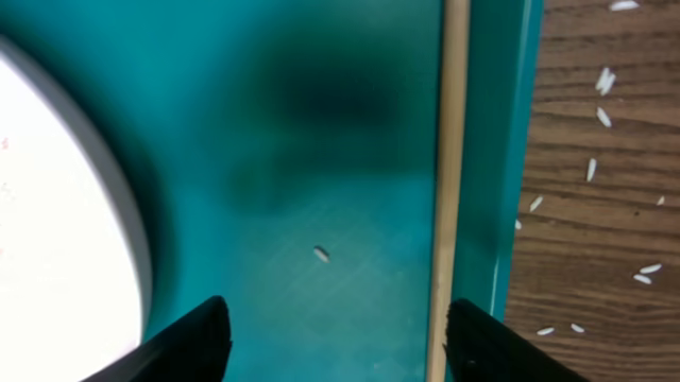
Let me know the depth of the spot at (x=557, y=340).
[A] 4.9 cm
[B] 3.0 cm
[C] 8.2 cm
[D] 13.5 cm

D

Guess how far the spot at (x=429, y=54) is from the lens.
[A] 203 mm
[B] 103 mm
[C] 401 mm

B

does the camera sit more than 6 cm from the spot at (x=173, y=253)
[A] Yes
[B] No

A

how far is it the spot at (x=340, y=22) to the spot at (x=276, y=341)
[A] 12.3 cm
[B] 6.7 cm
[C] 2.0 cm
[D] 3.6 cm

A

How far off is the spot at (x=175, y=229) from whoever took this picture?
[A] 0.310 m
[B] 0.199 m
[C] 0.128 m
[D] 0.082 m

C

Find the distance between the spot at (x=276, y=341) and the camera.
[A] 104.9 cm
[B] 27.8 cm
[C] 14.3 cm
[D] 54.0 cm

C

